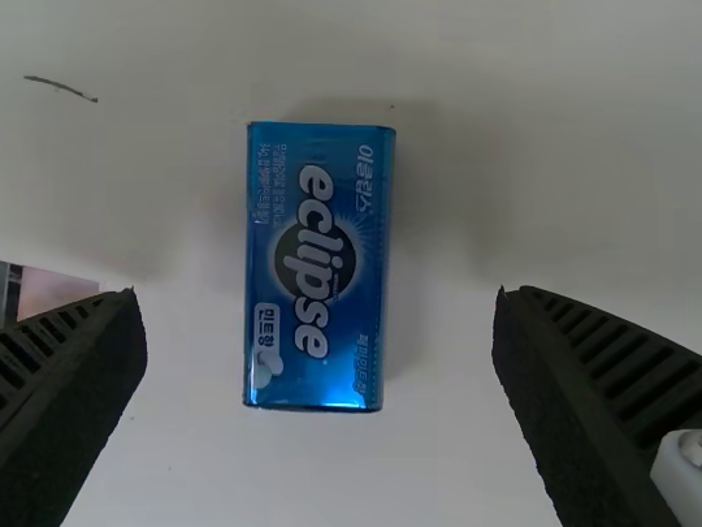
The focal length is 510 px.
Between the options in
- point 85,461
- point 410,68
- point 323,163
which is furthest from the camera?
point 410,68

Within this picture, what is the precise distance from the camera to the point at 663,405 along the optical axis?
73 mm

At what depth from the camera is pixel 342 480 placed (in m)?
0.17

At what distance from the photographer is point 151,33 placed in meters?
0.15

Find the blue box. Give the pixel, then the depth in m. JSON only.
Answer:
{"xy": [319, 272], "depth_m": 0.132}

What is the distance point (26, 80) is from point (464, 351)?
6.24 inches

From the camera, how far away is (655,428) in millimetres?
69

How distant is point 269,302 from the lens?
0.13m

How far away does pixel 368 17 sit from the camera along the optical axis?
0.15 m

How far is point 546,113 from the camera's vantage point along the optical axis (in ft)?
0.50

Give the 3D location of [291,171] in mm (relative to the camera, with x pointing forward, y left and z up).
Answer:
(129, 15, 23)

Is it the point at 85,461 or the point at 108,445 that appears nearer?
the point at 85,461

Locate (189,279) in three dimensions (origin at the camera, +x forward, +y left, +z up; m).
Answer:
(0.160, 0.051, -0.005)

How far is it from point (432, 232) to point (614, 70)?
72mm

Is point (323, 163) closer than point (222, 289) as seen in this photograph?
Yes

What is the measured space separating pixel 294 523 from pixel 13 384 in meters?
0.11

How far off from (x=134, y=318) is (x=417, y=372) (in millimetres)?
87

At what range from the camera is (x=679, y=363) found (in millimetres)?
80
